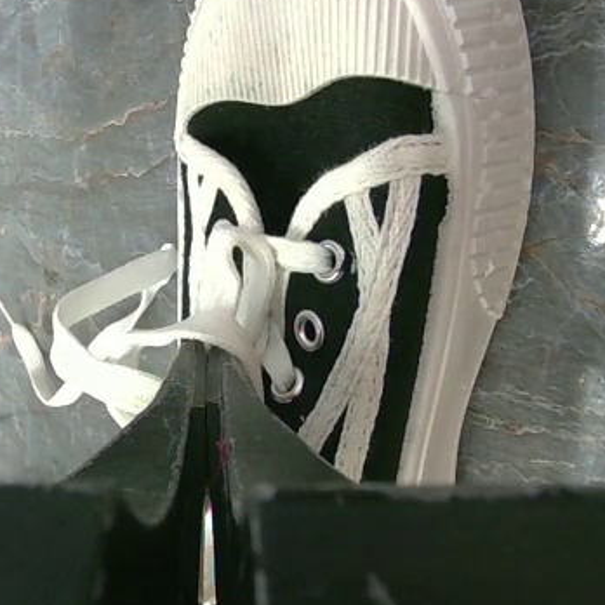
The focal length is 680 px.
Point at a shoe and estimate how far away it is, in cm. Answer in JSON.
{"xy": [355, 122], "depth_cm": 13.4}
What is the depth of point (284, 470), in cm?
8.1
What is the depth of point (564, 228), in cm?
14.7
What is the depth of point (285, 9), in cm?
14.3
